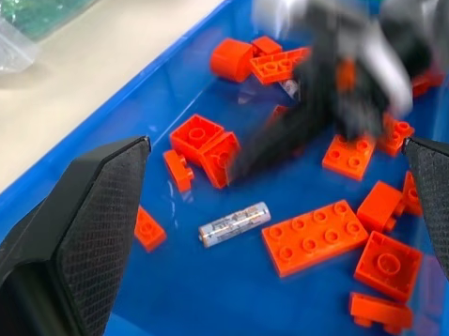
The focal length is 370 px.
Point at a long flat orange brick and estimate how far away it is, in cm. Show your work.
Pixel: (317, 236)
Endpoints: (270, 254), (358, 220)
Size in pixels = sqrt((358 - 270)^2 + (254 - 220)^2) = 94 px
Actual size: about 5.7 cm
Depth = focal length * actual size / size in pixels = 370 * 5.7 / 94 = 22.4 cm
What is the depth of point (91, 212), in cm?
6.7
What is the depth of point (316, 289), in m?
0.209
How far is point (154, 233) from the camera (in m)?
0.232
